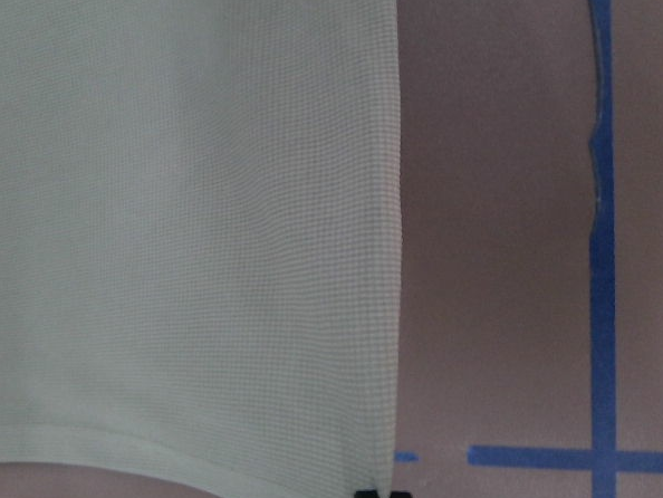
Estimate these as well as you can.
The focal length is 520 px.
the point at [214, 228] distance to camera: 23.1 cm
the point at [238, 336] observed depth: 21.9 cm
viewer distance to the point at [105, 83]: 25.6 cm
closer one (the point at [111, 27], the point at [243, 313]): the point at [243, 313]
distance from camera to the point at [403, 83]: 22.9 cm
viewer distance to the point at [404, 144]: 23.2 cm
